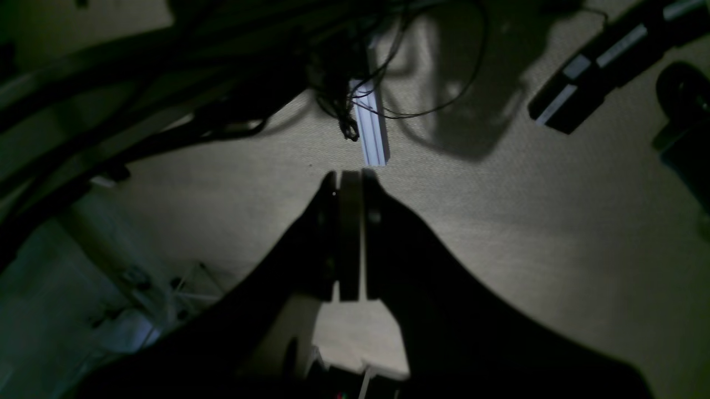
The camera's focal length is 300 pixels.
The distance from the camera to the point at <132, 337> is 122 cm.
